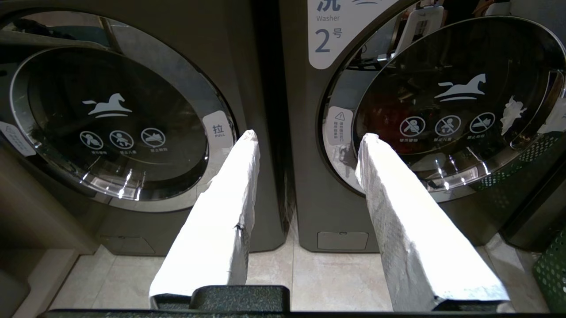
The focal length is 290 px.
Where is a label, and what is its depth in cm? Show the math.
Pixel: (341, 115)
Edges: (325, 125), (351, 127)
Apparent size = sqrt((351 - 325)**2 + (127 - 125)**2) = 26 px
Physical size ~ 5.6 cm
Depth = focal length * physical size / apparent size = 290 * 5.6 / 26 = 62.5 cm
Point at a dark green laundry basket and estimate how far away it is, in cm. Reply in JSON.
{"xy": [549, 268], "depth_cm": 86.4}
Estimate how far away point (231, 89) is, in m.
0.60
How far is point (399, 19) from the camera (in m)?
0.49
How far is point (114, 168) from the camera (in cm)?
76.9
